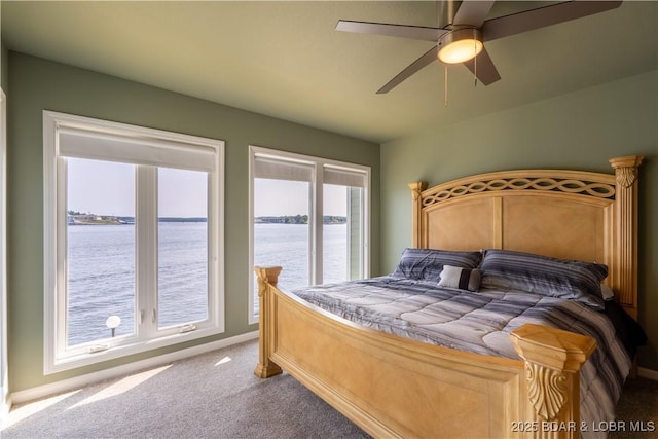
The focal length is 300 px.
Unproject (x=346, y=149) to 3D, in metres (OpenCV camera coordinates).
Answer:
(0.25, -0.98, 4.24)

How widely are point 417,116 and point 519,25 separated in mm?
2043

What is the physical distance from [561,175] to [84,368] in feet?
14.5

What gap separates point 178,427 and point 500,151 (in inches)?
148

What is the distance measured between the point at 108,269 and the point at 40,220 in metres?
0.60

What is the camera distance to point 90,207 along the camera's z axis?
2.50 metres

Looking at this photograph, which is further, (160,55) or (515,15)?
(160,55)

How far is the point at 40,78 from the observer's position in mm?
2232

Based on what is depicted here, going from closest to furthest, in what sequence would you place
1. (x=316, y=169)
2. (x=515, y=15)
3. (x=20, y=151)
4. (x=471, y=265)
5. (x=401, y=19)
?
(x=515, y=15)
(x=401, y=19)
(x=20, y=151)
(x=471, y=265)
(x=316, y=169)

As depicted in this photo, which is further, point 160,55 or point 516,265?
point 516,265

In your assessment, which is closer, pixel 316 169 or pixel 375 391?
pixel 375 391

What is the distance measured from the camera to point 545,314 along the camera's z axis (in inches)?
72.7

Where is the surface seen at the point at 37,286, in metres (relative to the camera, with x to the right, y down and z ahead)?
(-2.12, 0.49, 2.21)

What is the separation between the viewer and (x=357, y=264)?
4.49 metres

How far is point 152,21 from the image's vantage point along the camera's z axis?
6.03ft

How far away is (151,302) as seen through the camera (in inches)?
108

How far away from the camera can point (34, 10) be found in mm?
1751

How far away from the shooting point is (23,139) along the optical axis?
216cm

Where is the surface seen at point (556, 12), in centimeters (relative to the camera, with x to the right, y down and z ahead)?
(99, -90, 132)

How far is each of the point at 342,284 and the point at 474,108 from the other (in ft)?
7.59

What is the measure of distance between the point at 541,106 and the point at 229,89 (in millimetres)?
3045

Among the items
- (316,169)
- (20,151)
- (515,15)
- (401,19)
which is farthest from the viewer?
(316,169)

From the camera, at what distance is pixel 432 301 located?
2.18 metres
